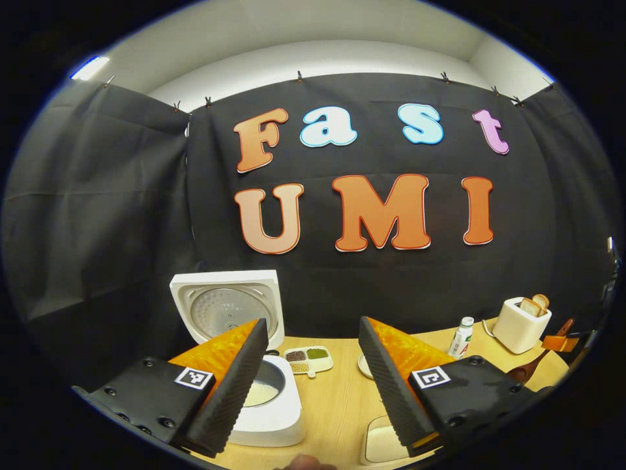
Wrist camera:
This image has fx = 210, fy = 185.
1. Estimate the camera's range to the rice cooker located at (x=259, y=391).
It's roughly 14.6 in from the lens.
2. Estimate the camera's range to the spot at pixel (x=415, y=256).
It's roughly 27.5 in from the lens.
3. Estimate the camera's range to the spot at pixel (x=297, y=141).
It's roughly 31.3 in from the lens.
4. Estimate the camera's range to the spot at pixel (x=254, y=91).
It's roughly 33.1 in from the lens.
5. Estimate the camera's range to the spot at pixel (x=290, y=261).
It's roughly 32.6 in from the lens.
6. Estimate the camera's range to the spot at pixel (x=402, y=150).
It's roughly 27.0 in from the lens.
